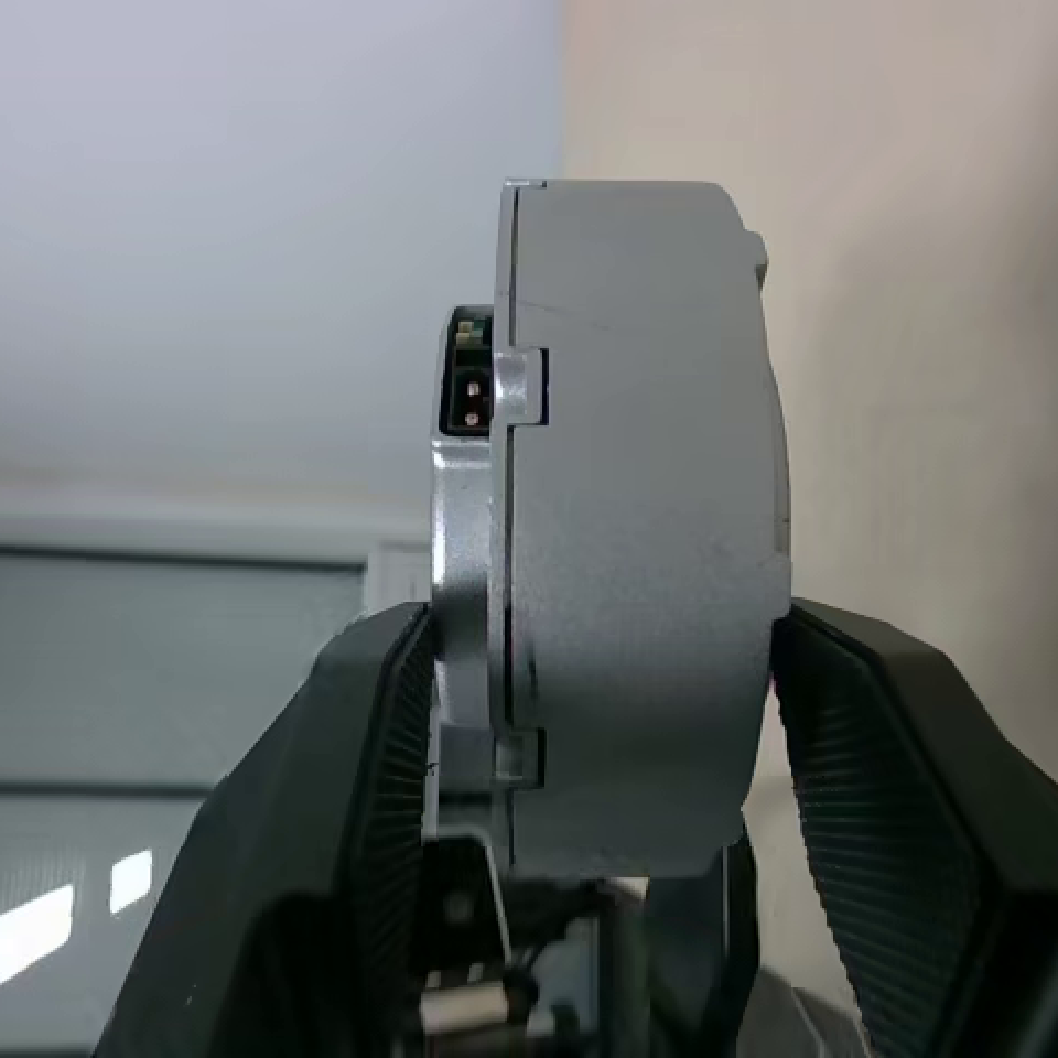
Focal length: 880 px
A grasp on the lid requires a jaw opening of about 0.03 meters.
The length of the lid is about 0.09 meters.
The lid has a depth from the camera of 0.09 meters.
